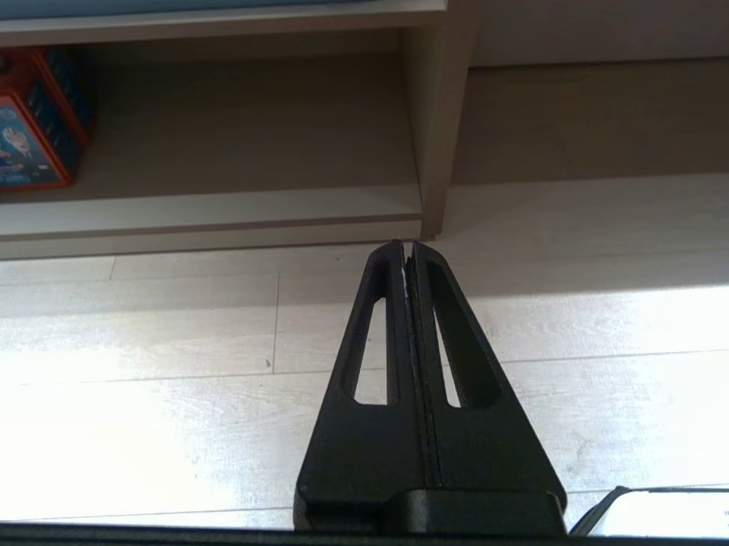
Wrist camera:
Input: Depth estimate for the pale floor @ (x=102, y=379), please. Measure in m. A rough figure will do.
Output: The pale floor @ (x=102, y=379) sits about 0.77 m away.
Input: Taking depth into account, what's the distance between point (x=636, y=484) and point (x=473, y=143) (m)? A rough figure will do.
Output: It comes to 0.71 m.
Input: How far is point (x=198, y=48) from where the picture was taken (m)? A rough figure will do.
Output: It's roughly 1.08 m from the lens.
Input: How far back from the lens is point (x=44, y=294) (m)? A rough figure will do.
Output: About 0.87 m from the camera.
Input: Guess how far point (x=49, y=42) is from the lens. Measure in m. A rough figure will do.
Output: Roughly 0.59 m.
Input: Estimate the distance from the camera to point (x=317, y=248). Measure in m. A rough figure will do.
Output: It's roughly 0.92 m from the lens.
Input: What is the distance between the camera and point (x=308, y=143) (m)? A rough figure will do.
Output: Its depth is about 0.96 m.
